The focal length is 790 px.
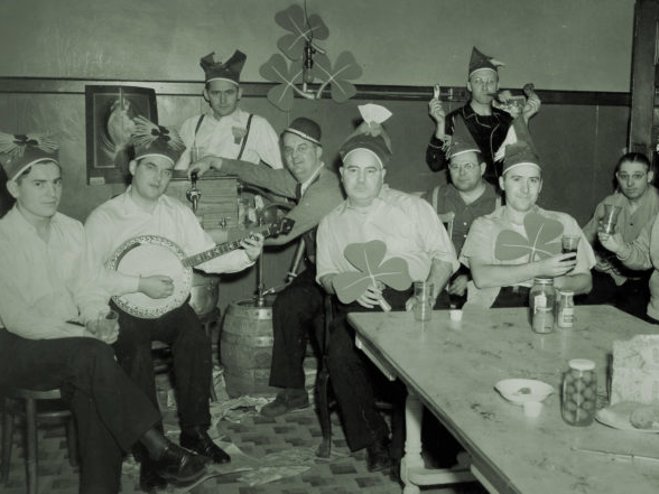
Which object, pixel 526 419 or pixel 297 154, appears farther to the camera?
pixel 297 154

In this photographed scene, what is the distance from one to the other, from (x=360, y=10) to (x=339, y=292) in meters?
3.10

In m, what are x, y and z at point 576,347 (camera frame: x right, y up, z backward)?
(0.85, -0.35, -2.69)

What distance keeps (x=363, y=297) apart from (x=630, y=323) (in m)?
1.21

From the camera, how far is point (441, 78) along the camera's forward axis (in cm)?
615

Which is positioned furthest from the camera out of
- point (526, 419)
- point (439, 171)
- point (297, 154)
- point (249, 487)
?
point (439, 171)

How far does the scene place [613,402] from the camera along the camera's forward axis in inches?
82.5

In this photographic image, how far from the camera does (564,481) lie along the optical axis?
1.66m

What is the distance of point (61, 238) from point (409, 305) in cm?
156

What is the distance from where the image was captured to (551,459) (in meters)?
1.77

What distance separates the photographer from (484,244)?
12.2 ft

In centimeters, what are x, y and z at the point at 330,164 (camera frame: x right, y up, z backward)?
(0, 64, -608)

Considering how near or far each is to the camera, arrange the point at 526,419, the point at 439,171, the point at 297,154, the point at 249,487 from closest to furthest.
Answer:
the point at 526,419
the point at 249,487
the point at 297,154
the point at 439,171

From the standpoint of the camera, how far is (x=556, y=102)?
6344 millimetres

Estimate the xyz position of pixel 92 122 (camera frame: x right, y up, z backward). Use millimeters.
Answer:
(-1647, 865, -5539)

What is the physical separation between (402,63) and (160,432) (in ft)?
12.2

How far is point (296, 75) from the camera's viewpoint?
5956 mm

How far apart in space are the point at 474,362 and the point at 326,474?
148 centimetres

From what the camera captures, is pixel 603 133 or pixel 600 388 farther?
pixel 603 133

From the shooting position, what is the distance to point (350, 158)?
3889 mm

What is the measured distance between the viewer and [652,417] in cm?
194

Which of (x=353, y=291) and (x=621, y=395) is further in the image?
(x=353, y=291)

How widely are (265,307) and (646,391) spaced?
289cm
